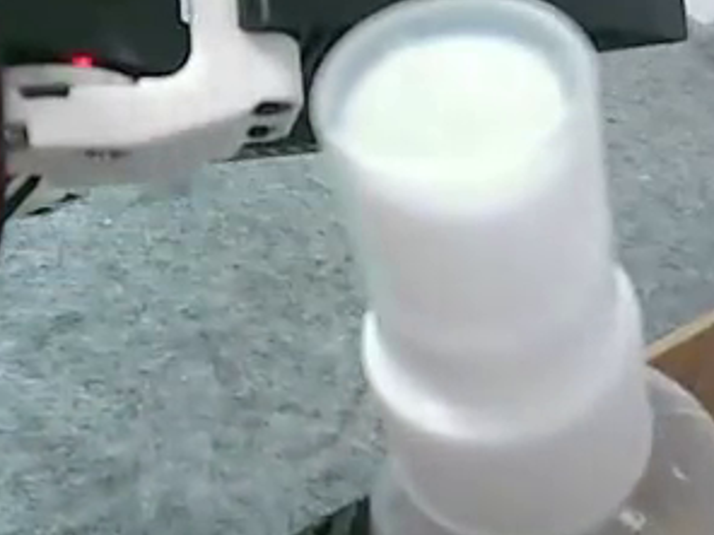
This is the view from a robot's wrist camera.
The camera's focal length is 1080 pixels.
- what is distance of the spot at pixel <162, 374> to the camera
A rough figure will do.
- 13in
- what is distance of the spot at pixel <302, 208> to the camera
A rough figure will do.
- 16in
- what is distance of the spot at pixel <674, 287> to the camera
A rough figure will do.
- 16in
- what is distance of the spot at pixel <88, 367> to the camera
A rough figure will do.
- 13in
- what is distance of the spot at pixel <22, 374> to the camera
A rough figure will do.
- 13in
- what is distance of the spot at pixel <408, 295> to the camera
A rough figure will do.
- 3in
